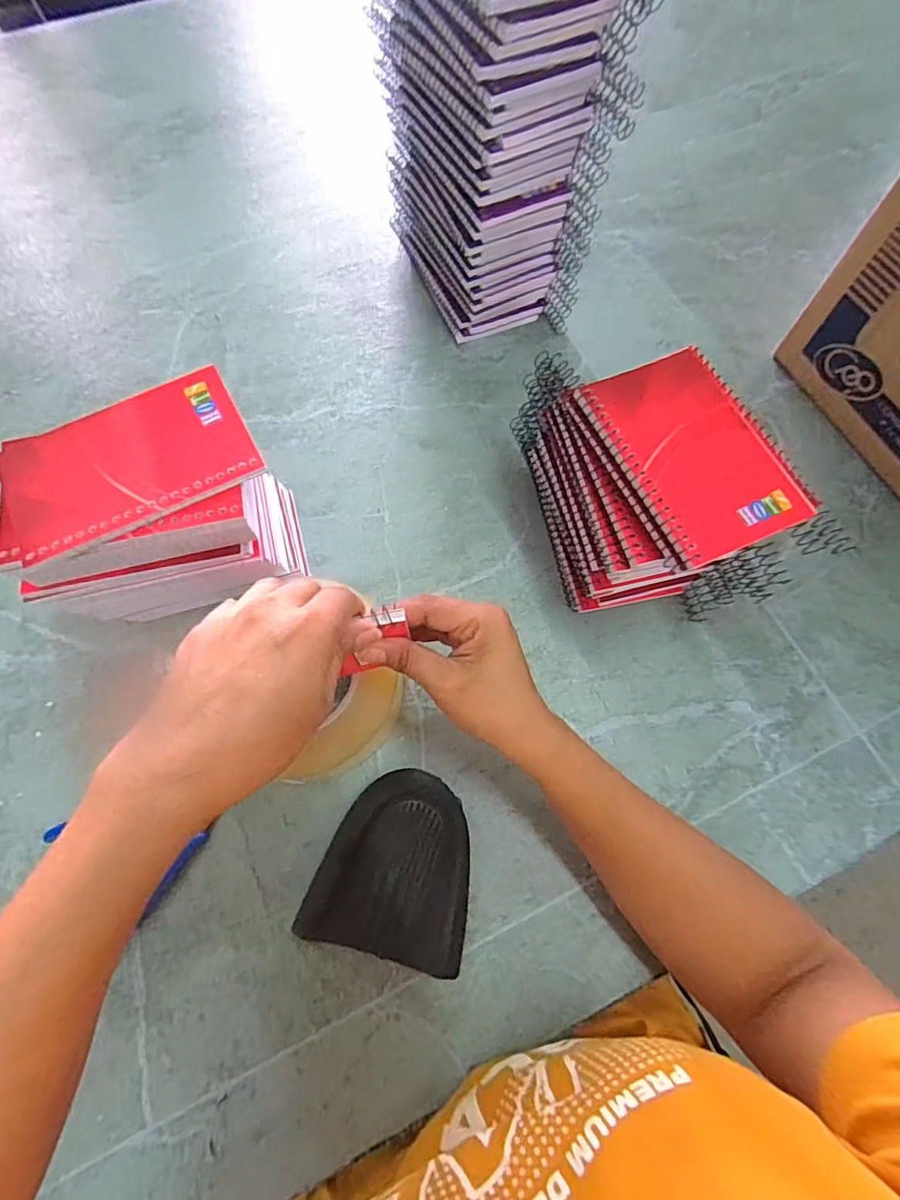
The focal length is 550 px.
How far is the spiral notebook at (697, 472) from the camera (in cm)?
32.1
